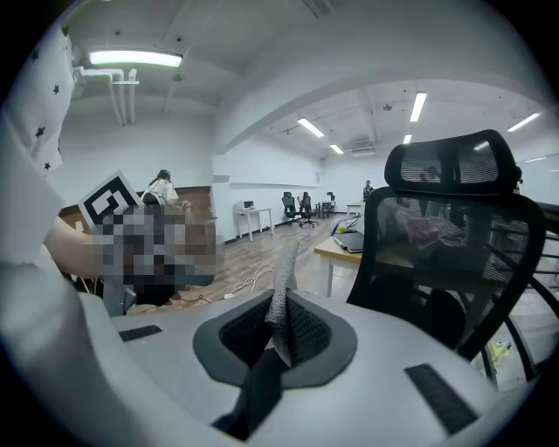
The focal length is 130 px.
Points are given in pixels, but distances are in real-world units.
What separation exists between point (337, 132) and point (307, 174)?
2.051 m

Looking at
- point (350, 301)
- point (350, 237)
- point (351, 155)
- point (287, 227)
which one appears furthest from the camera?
point (351, 155)

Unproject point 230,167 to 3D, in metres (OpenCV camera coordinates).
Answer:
(-1.226, -1.418, 2.925)

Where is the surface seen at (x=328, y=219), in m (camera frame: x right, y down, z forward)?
(1.993, -0.249, 5.269)

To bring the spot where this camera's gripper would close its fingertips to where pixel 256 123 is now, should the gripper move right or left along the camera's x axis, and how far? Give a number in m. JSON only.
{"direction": "left", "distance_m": 0.349}

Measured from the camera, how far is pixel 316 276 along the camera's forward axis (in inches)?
62.27

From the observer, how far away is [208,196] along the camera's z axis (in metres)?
2.741

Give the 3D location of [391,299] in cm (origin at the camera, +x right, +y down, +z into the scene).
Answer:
(32.5, 21.5, 28.7)

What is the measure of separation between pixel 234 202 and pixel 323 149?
474.5 centimetres

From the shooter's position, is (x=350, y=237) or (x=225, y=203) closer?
(x=350, y=237)

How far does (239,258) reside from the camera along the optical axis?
2236 millimetres

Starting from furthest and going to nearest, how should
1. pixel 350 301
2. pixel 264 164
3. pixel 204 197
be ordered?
pixel 264 164 → pixel 204 197 → pixel 350 301

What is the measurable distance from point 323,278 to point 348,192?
5904 millimetres

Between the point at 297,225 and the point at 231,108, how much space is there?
12.106 ft

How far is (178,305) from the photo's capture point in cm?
107.9

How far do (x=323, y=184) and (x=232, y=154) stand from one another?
456.0 centimetres

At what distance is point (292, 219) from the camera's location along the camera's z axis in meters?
4.892

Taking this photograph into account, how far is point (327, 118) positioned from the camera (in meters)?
2.966

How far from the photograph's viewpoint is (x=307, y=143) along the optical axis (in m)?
4.621

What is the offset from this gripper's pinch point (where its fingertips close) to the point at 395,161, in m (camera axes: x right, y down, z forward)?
(0.347, -0.243, 0.189)

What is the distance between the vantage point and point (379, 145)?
398.9cm

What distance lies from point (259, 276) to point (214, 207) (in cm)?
195.7

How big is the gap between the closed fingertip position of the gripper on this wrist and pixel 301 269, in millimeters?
1797

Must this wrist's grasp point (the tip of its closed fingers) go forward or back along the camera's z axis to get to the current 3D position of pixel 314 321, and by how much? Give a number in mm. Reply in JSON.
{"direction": "back", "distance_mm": 42}

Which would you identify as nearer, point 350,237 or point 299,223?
point 350,237

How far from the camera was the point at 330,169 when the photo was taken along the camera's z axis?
574.6cm

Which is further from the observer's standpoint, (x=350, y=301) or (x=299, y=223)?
(x=299, y=223)
